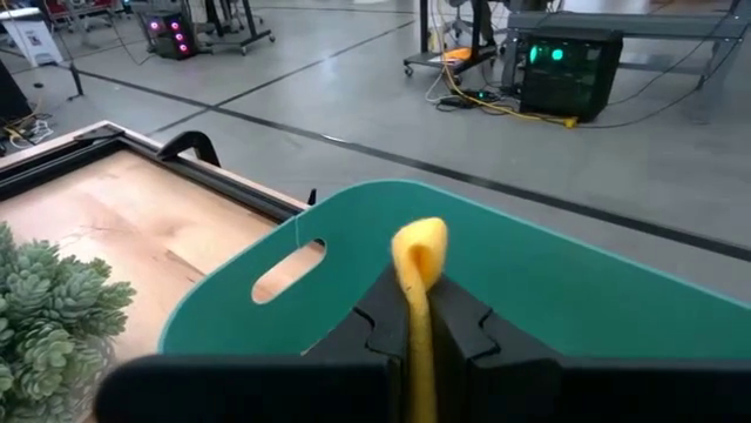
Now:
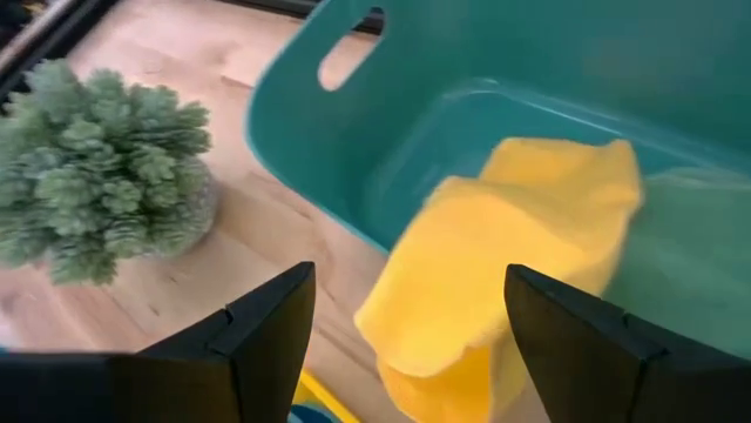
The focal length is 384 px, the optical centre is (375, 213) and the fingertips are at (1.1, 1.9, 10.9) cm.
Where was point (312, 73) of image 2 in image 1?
[248, 287]
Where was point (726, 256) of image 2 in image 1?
out of view
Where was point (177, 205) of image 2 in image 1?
[52, 396]
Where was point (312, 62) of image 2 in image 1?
[248, 277]
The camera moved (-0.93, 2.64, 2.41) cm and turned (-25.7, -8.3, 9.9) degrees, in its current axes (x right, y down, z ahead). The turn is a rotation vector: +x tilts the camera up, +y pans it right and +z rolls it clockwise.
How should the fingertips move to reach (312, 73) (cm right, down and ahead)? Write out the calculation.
Same point in image 1: (248, 287)
Lens distortion: small
Without the rotation = (248, 287) rotated by (25.7, 8.3, -9.9) degrees = (307, 128)
Disparity in y = 128 - 73 = 55 px
Pixels from centre = 128 - 213 = -85 px
Depth = (focal length · move down - pixels from centre · move ahead) / disparity = (384 · 2.64 - (-85) · 2.41) / 55 = (1013.76 - (-204.85)) / 55 = 1218.61 / 55 = 22.2 cm
Right of the camera = (x - centre x) · depth / focal length = (312 - 375) · 22.2 / 384 = -3.6 cm
Down from the camera = (y - centre y) · depth / focal length = (73 - 213) · 22.2 / 384 = -8.1 cm
From the fingertips = (right, down, depth) - fingertips = (-3.6, -8.1, 22.2) - (1.1, 1.9, 10.9) = (-4.7, -10.0, 11.3) cm
If I closed now, would that point be between the fingertips? no
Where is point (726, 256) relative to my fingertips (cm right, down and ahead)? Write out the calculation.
Same point in image 1: out of view, so can't triangulate
Estimated depth ≈ 18.9 cm
Right of the camera ≈ 17.5 cm
Down from the camera ≈ 2.1 cm
From the fingertips = (right, down, depth) - fingertips = (17.5, 2.1, 18.9) - (1.1, 1.9, 10.9) = (16.4, 0.2, 8.0) cm
If I closed now, would that point be between the fingertips? no
